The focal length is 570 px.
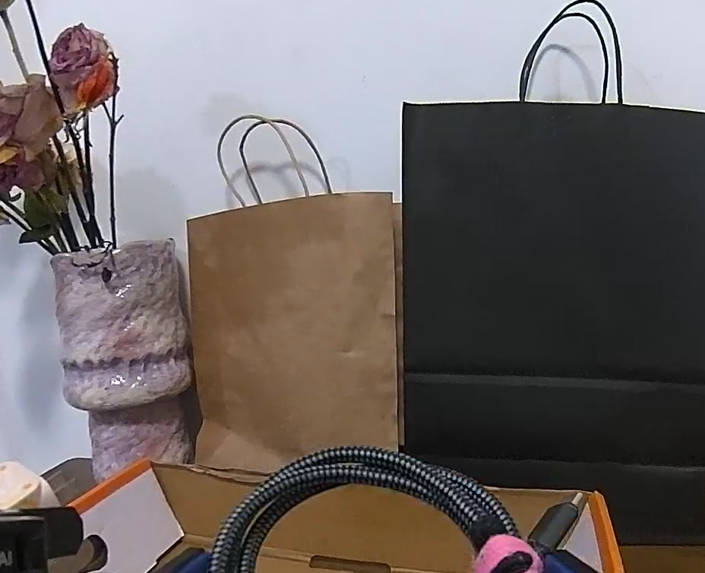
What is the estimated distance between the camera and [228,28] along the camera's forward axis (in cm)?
55.3

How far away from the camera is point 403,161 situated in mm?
411

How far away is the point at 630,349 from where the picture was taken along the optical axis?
36.4cm

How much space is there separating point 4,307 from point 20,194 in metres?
0.22

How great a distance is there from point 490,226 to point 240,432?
0.967ft

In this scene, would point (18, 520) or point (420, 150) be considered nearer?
point (18, 520)

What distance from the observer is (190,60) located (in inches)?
22.34

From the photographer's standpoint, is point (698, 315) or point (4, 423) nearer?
point (698, 315)

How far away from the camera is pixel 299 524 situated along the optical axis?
1.221 feet

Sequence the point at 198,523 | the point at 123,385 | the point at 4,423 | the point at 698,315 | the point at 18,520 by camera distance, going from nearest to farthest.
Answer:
the point at 18,520
the point at 698,315
the point at 198,523
the point at 123,385
the point at 4,423

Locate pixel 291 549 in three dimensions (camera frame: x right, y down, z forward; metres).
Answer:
(-0.047, 0.189, 0.377)

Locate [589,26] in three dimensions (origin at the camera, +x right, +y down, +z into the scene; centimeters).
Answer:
(21.2, -25.7, 45.9)

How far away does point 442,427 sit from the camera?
1.320ft

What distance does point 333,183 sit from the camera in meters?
0.54

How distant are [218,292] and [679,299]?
0.39m

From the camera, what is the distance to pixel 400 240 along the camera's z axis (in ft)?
1.57

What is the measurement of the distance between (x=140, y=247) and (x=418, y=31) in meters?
0.32

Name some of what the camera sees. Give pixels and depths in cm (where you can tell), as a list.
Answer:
- coiled black-and-white braided cable (348, 466)
- pink tie (502, 561)
- black paper bag (572, 314): 37.6 cm
